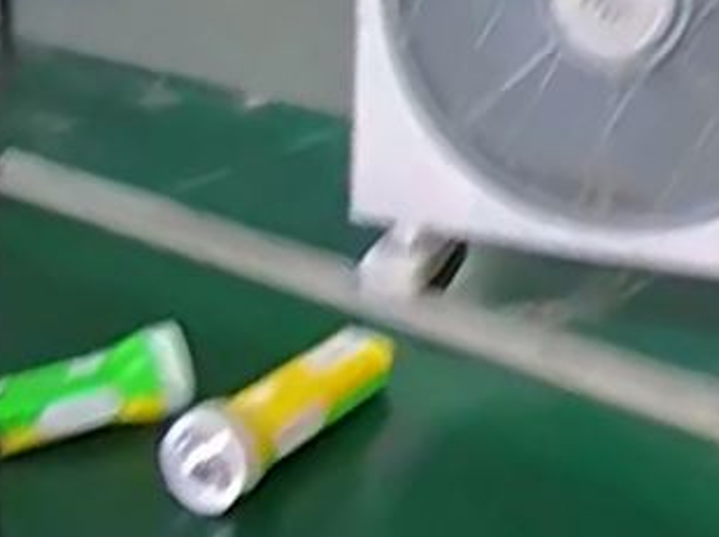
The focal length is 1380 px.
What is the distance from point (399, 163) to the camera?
3.378ft

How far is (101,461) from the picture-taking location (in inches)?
32.53

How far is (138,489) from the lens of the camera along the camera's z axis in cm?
81.1

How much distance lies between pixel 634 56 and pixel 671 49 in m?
0.024

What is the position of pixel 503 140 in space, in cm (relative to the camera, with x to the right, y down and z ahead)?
(10.1, -9.0, 96.6)

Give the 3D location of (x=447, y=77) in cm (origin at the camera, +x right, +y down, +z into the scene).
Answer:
(6.5, -13.9, 100.5)

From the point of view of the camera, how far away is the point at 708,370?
0.923 meters

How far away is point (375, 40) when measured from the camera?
3.238 ft

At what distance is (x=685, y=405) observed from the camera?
87.3cm

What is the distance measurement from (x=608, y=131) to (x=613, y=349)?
15.0 centimetres

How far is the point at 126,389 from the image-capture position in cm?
84.2

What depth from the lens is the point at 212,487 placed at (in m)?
0.771

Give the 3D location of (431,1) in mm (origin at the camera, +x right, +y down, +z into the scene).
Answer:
(51, -190, 973)

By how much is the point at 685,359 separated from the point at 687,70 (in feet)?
0.640

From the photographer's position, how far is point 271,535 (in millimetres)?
816
